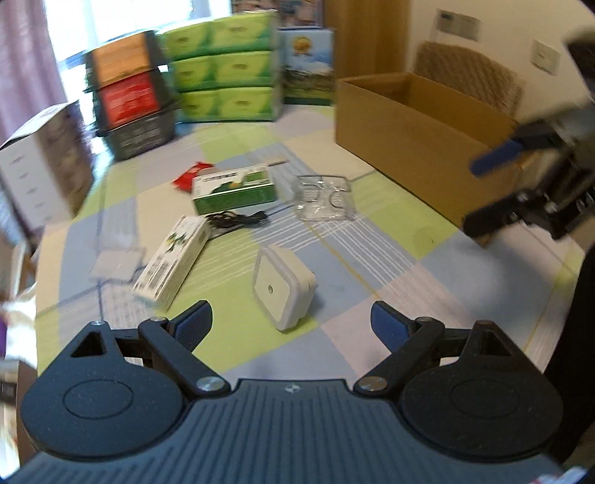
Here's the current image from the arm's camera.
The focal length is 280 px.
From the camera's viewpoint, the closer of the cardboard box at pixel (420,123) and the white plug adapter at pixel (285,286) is the white plug adapter.
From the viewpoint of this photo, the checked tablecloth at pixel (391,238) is 337 mm away.
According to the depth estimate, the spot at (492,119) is 376 mm from the camera.
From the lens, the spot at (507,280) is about 275 mm away.
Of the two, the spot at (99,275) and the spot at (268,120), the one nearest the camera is the spot at (99,275).
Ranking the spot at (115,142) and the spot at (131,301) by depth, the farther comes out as the spot at (115,142).
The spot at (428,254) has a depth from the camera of 315 mm.
